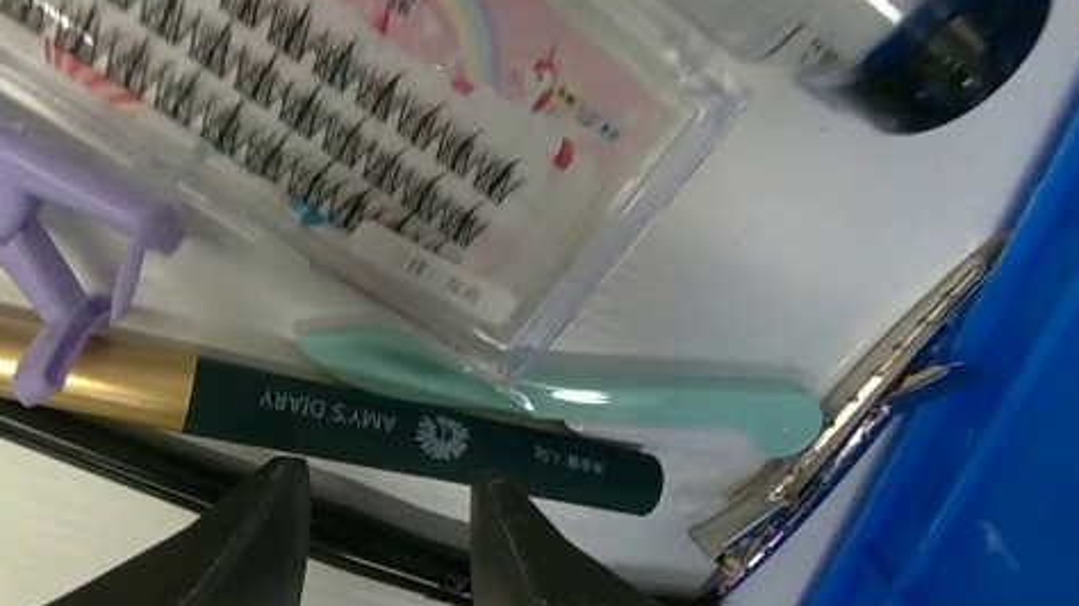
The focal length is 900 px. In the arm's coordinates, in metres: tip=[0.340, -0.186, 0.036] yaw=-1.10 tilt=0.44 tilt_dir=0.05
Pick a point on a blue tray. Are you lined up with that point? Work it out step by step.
Blue tray: at (1002, 516)
Going straight down, the gripper lands at: (371, 440)
Gap right in the picture ≈ 0.116 m
Gap up in the picture ≈ -0.015 m
Picture right, in the arm's axes = (cos(yaw), sin(yaw)) = (cos(-1.10), sin(-1.10)) = (0.454, -0.891)
Picture up, in the arm's axes = (-sin(yaw), cos(yaw)) = (0.891, 0.454)
Move = gap right × picture right + gap up × picture up = 0.116 × (0.454, -0.891) + (-0.015) × (0.891, 0.454) = (0.039, -0.110) m
Goal = tip + move = (0.340, -0.186) + (0.039, -0.110) = (0.379, -0.296) m
Length of the move = √(0.039² + (-0.110)²) = 0.117 m
Lined up (within 0.02 m)? 0.117 ≥ 0.02, so no
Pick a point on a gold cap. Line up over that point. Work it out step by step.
Gold cap: at (133, 379)
Going straight down, the gripper lands at: (371, 440)
Gap right in the picture ≈ -0.039 m
Gap up in the picture ≈ 0.015 m
Picture right, in the arm's axes = (cos(yaw), sin(yaw)) = (cos(-1.10), sin(-1.10)) = (0.454, -0.891)
Picture up, in the arm's axes = (-sin(yaw), cos(yaw)) = (0.891, 0.454)
Move = gap right × picture right + gap up × picture up = -0.039 × (0.454, -0.891) + 0.015 × (0.891, 0.454) = (-0.004, 0.042) m
Goal = tip + move = (0.340, -0.186) + (-0.004, 0.042) = (0.336, -0.144) m
Length of the move = √((-0.004)² + 0.042²) = 0.042 m
Already lined up (within 0.02 m)? 0.042 ≥ 0.02, so no
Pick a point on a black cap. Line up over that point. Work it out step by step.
Black cap: at (973, 33)
Going straight down, the gripper lands at: (371, 440)
Gap right in the picture ≈ 0.079 m
Gap up in the picture ≈ 0.071 m
Picture right, in the arm's axes = (cos(yaw), sin(yaw)) = (cos(-1.10), sin(-1.10)) = (0.454, -0.891)
Picture up, in the arm's axes = (-sin(yaw), cos(yaw)) = (0.891, 0.454)
Move = gap right × picture right + gap up × picture up = 0.079 × (0.454, -0.891) + 0.071 × (0.891, 0.454) = (0.099, -0.038) m
Goal = tip + move = (0.340, -0.186) + (0.099, -0.038) = (0.439, -0.224) m
Length of the move = √(0.099² + (-0.038)²) = 0.106 m
Already lined up (within 0.02 m)? 0.106 ≥ 0.02, so no
